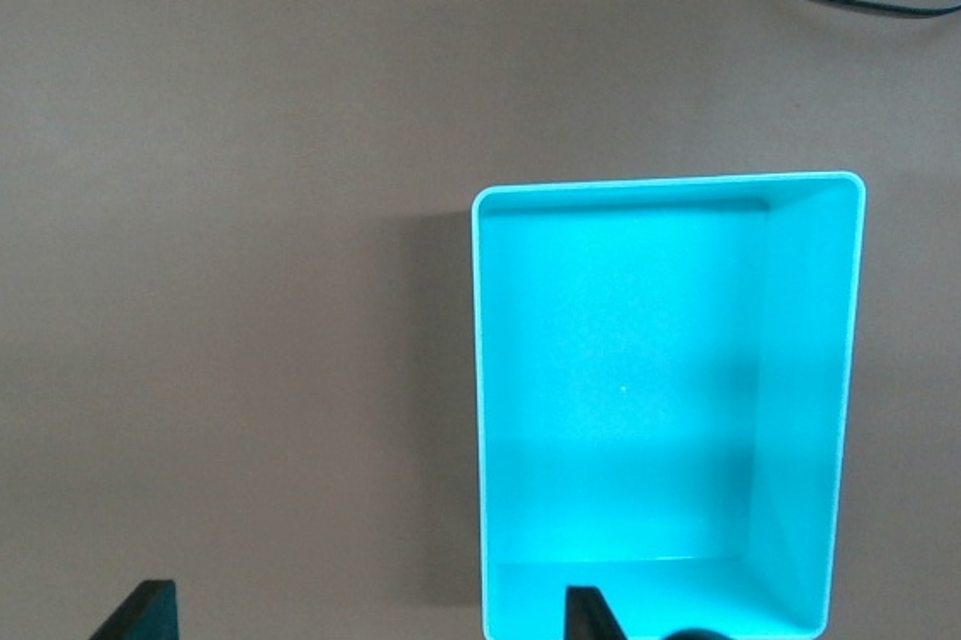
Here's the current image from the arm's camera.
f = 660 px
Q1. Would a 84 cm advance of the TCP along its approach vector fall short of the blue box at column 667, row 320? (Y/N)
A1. N.

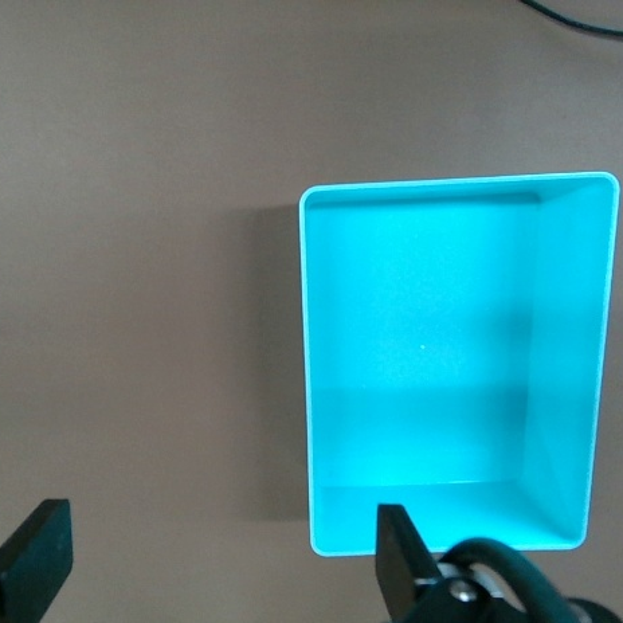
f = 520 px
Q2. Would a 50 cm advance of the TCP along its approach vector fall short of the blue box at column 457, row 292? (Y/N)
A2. N.

